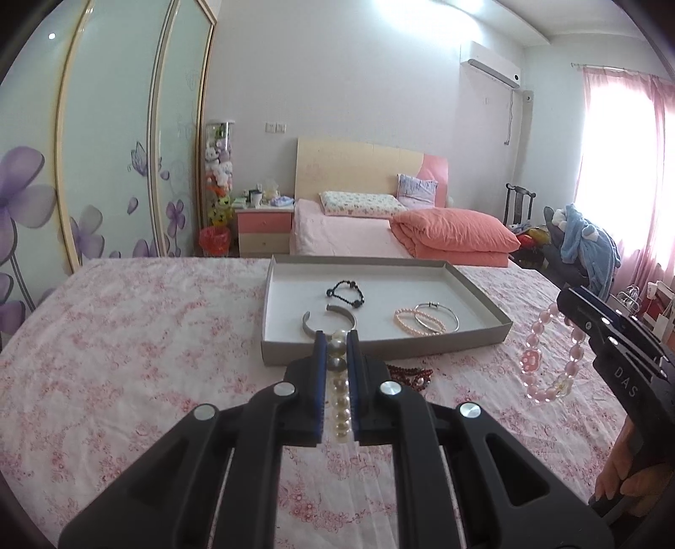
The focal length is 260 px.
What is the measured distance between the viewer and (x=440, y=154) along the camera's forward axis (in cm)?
227.0

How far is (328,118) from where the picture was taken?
1.966 m

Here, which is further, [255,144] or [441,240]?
[255,144]

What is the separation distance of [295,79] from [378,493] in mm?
2469

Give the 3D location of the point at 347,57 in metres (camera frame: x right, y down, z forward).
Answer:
(0.095, -1.935, 1.695)

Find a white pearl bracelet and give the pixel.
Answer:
(339, 395)

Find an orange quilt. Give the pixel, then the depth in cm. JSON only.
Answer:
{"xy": [455, 232], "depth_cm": 124.5}

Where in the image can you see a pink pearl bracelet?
[417, 323]

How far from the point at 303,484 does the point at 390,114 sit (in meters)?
2.538

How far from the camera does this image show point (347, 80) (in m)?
1.815

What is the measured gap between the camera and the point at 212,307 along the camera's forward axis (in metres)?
0.326

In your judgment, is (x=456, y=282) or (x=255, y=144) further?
(x=255, y=144)

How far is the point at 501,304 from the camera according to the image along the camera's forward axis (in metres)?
0.406

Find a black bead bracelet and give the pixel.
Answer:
[346, 292]

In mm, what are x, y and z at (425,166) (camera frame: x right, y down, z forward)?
(848, -1049, 2234)

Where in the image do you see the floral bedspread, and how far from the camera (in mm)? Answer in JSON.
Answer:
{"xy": [126, 359], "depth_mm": 211}

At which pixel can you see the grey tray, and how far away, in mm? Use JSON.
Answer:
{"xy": [379, 351], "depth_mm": 262}

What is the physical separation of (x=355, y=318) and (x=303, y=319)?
6.5 cm

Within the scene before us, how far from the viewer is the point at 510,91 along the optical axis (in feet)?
6.473

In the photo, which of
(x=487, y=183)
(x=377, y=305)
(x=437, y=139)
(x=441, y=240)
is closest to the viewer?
(x=377, y=305)

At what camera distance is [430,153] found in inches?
88.56

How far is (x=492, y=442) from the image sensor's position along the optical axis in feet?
0.168

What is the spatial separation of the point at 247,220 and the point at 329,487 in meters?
1.986
